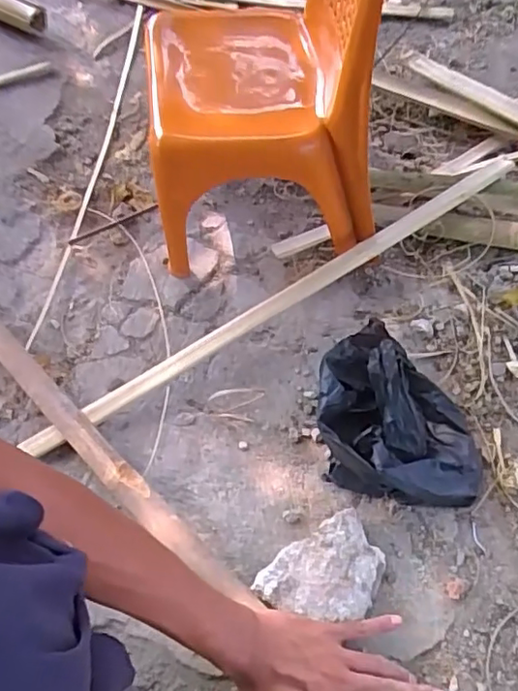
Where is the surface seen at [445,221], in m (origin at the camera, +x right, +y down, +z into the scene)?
(0.272, -0.180, 0.848)

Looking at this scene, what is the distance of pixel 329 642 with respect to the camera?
56.5cm

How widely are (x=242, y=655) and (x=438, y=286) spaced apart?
1.755ft

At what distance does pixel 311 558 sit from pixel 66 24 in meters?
1.195

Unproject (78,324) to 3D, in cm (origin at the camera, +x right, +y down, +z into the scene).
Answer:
(-25.8, -3.1, 87.2)

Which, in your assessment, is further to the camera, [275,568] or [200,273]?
[200,273]

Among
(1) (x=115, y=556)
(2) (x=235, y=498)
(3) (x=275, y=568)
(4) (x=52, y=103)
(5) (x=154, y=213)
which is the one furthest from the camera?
(4) (x=52, y=103)

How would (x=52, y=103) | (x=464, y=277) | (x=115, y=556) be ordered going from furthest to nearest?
1. (x=52, y=103)
2. (x=464, y=277)
3. (x=115, y=556)

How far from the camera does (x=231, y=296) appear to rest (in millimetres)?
870

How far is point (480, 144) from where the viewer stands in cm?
92.4

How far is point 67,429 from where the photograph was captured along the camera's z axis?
73.7 cm

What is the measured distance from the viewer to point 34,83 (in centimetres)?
115.8

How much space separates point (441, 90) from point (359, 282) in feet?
1.224

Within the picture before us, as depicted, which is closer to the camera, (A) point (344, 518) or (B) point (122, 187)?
(A) point (344, 518)

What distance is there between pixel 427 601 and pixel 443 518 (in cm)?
9.3

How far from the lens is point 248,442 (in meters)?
0.751

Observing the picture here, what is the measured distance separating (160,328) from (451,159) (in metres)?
0.531

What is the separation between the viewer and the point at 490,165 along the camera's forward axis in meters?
0.855

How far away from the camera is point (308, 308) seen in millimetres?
855

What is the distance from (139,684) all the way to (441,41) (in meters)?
1.107

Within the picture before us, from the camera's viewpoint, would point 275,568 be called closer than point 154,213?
Yes

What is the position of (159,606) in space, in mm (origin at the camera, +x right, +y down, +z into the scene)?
(-80, 210, 485)

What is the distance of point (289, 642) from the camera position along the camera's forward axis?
0.558m
